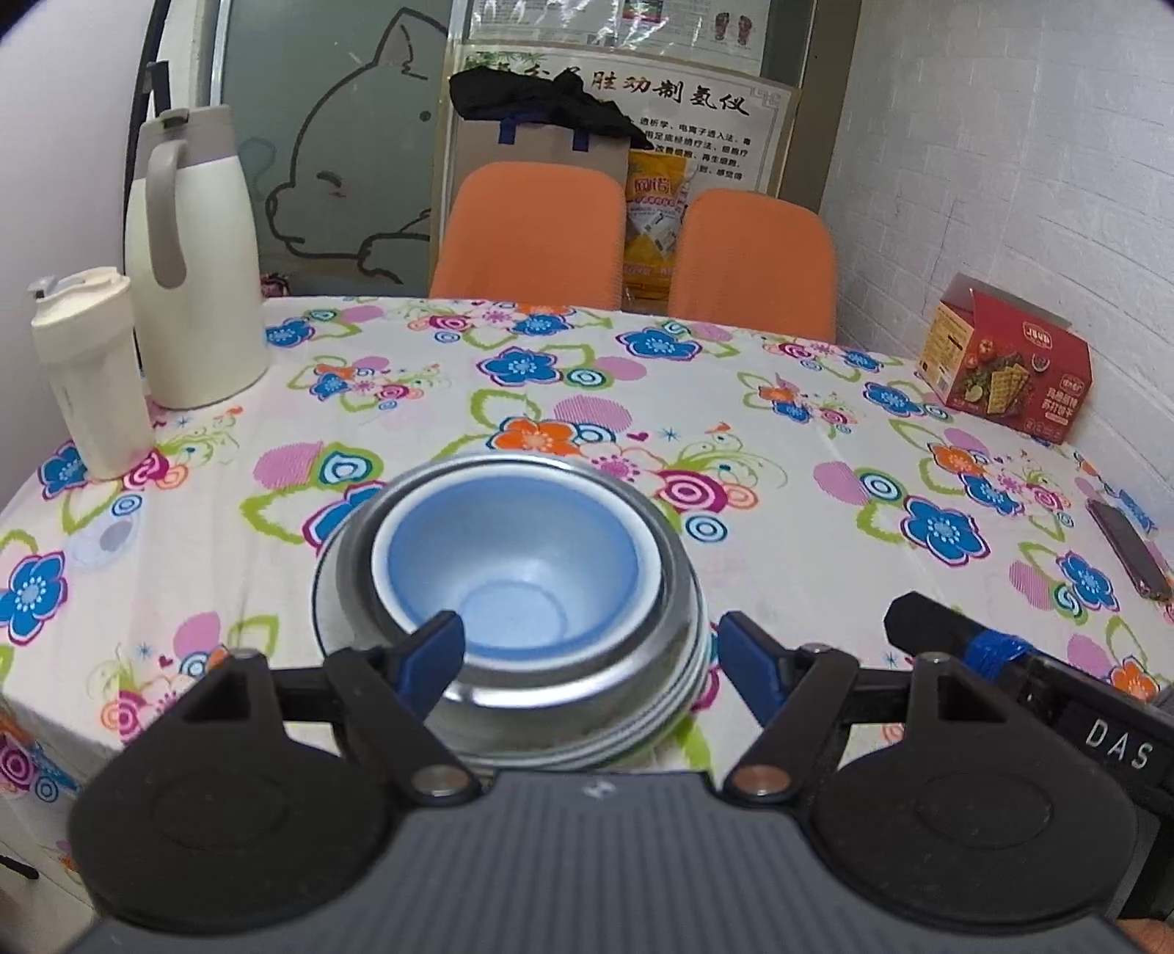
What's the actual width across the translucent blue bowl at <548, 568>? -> approx. 11.4 centimetres
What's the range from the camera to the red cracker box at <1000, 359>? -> approx. 53.3 centimetres
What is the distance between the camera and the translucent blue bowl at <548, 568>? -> approx. 25.6 centimetres
